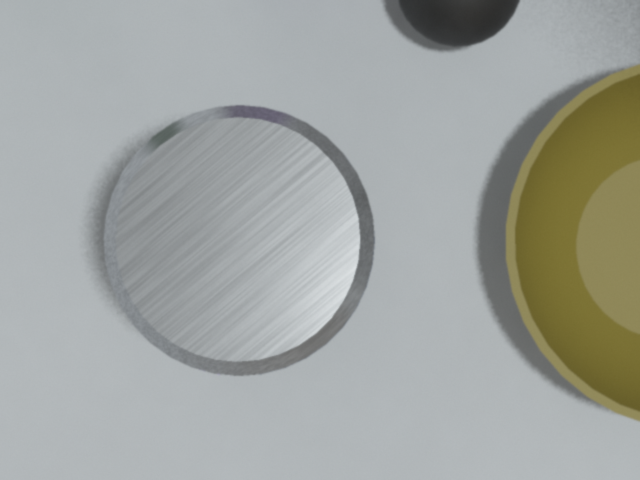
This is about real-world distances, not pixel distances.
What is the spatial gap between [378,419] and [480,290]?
0.057m

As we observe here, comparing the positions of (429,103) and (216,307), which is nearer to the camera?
(216,307)

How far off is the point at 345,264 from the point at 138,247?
56 mm

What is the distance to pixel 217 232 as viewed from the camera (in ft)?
1.201

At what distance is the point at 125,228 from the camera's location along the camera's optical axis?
367 millimetres

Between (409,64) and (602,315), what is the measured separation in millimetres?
110

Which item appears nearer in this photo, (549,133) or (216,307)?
(216,307)

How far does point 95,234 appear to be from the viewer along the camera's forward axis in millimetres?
477

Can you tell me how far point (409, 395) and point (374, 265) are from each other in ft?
0.154

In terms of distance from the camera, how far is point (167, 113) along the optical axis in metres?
0.479

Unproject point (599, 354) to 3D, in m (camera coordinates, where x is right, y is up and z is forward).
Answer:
(0.094, -0.038, 0.456)

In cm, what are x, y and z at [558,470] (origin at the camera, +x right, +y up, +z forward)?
(8.3, -8.0, 47.0)

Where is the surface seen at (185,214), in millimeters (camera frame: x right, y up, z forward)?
(-36, 7, 367)

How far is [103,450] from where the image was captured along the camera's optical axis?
1.553 ft

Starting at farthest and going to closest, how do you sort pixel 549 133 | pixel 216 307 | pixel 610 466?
1. pixel 610 466
2. pixel 549 133
3. pixel 216 307

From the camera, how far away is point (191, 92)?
0.479m

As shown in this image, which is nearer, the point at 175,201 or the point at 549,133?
the point at 175,201

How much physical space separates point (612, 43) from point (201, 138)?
7.04 inches

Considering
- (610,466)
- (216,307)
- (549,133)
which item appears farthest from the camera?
(610,466)

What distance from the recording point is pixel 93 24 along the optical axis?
48.1 centimetres

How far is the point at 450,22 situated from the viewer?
0.444m

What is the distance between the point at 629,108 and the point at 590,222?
0.042 m

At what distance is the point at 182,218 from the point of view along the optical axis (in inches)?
14.43
